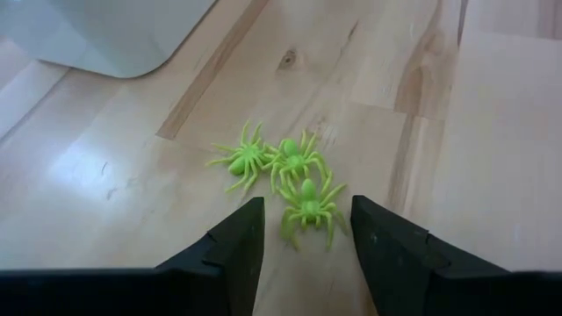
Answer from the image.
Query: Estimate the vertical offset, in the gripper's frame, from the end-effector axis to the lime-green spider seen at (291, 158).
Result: up: 17 mm
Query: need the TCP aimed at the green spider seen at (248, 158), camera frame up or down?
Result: up
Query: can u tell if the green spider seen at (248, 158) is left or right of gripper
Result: left
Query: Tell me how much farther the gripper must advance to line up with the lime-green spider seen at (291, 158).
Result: 12 mm
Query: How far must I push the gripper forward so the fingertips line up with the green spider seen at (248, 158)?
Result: 14 mm
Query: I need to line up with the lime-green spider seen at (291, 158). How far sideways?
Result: left: 7 mm
